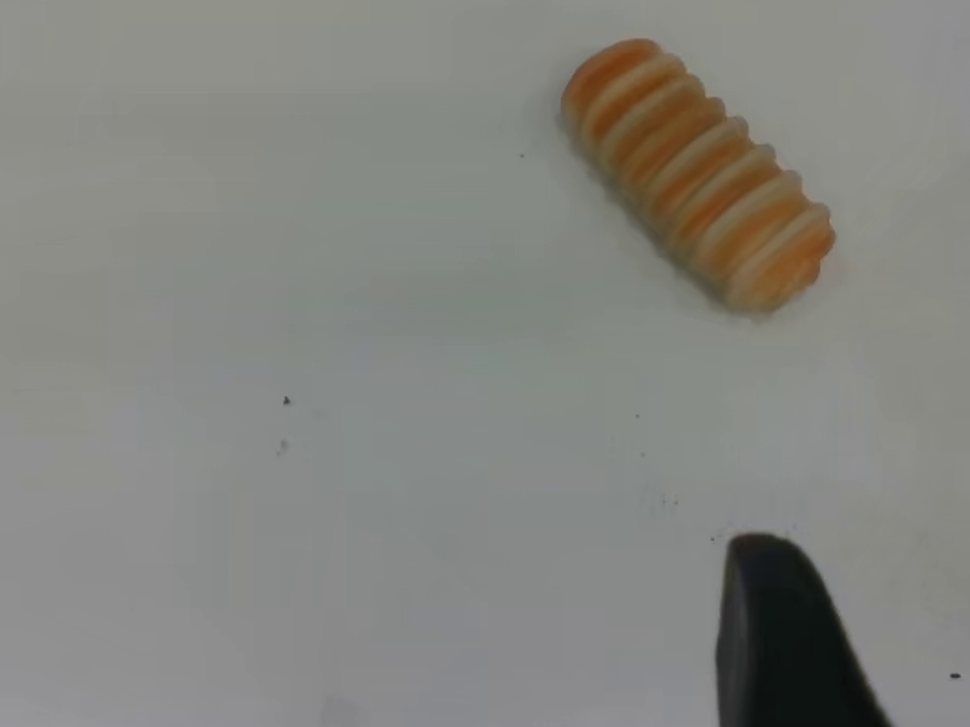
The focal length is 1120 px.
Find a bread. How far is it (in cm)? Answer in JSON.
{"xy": [700, 174], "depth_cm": 49.0}
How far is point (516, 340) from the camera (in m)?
0.500
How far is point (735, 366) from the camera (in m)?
0.498
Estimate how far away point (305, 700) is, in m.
0.440
